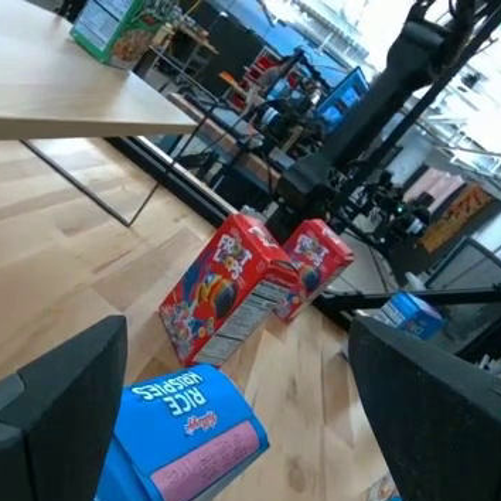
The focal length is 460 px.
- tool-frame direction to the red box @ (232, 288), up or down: down
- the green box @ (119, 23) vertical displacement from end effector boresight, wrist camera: 11.4 centimetres up
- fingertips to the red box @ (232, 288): 26.7 centimetres
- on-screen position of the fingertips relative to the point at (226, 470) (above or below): above
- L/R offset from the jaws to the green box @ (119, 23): 8.5 centimetres to the left
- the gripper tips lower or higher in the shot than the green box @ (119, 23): lower
